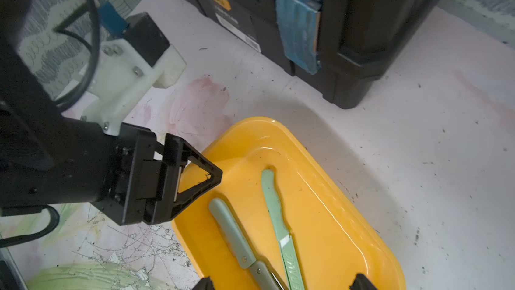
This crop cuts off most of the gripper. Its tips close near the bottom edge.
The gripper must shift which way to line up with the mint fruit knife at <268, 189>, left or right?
left
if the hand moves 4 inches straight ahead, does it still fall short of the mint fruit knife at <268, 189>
yes
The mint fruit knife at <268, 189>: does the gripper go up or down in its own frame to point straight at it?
down
